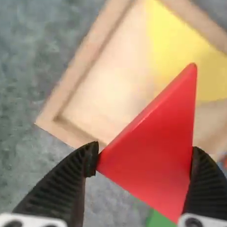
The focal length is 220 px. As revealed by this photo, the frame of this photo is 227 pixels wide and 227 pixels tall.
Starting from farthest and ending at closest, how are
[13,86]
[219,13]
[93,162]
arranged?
[13,86] > [219,13] > [93,162]

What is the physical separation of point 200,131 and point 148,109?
77mm

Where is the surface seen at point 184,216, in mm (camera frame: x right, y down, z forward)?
(24, 35, 73)

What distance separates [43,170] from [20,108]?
0.054 meters

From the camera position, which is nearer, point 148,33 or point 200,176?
point 200,176

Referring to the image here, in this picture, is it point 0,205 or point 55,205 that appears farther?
point 0,205

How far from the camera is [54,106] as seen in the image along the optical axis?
161mm

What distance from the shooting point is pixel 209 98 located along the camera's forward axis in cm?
15.0

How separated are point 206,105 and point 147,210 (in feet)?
0.345

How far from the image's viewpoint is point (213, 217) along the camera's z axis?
7.5cm

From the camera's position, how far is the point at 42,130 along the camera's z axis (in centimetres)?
17.5

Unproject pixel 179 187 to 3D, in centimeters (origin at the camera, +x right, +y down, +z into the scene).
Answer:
(3.6, 4.1, 12.1)

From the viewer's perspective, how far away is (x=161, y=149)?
11.1 centimetres

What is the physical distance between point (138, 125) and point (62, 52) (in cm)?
8.4

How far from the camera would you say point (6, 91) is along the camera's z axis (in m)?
0.167

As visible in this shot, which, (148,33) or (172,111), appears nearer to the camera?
(172,111)

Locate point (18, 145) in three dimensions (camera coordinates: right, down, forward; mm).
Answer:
(-75, 25, 180)

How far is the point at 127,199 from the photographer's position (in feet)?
0.629

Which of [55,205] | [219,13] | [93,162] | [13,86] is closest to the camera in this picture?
[55,205]

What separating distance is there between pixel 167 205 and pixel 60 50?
0.122 m

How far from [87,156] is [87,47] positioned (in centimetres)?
7.5

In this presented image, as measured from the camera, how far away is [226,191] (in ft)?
0.286

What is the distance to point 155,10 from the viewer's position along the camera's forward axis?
138 millimetres
